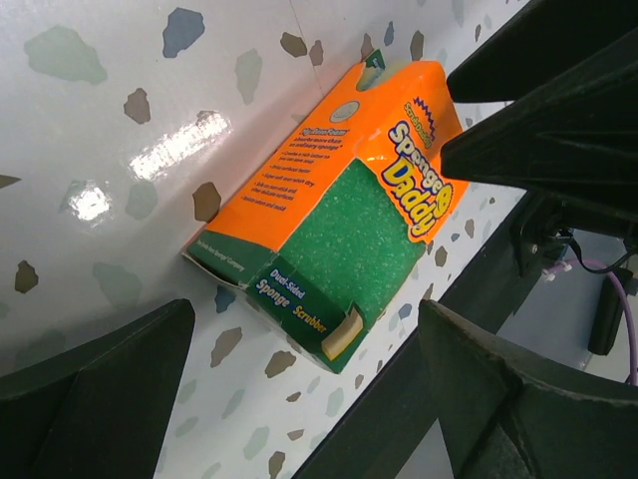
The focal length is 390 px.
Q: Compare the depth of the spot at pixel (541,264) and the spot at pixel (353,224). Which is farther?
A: the spot at pixel (541,264)
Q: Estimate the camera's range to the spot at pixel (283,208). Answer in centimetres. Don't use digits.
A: thirteen centimetres
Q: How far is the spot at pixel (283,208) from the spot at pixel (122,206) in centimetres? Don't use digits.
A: six centimetres
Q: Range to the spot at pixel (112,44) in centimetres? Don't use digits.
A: twelve centimetres
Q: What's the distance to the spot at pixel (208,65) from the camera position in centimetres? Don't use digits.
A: fourteen centimetres
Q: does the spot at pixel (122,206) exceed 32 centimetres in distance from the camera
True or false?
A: false
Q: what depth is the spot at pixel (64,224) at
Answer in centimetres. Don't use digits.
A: twelve centimetres
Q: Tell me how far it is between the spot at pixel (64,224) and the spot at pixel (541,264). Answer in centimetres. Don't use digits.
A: forty-four centimetres
